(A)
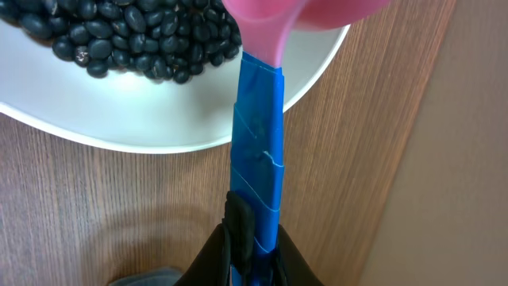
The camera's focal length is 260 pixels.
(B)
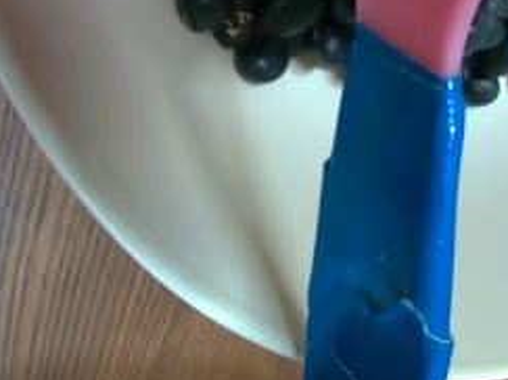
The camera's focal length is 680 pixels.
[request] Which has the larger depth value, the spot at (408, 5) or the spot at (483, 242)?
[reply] spot at (483, 242)
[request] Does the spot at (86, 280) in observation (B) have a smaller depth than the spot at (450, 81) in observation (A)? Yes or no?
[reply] yes
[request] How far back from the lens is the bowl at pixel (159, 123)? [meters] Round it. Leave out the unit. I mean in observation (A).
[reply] 0.12
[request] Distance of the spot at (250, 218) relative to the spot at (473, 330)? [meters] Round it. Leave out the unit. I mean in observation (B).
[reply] 0.04
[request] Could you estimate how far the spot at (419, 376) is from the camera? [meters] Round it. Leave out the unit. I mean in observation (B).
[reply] 0.06
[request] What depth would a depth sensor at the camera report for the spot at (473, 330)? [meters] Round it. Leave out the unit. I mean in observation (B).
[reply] 0.12
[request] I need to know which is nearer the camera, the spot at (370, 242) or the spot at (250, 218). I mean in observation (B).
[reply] spot at (370, 242)
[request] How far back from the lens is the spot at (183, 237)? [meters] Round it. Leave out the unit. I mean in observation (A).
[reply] 0.25
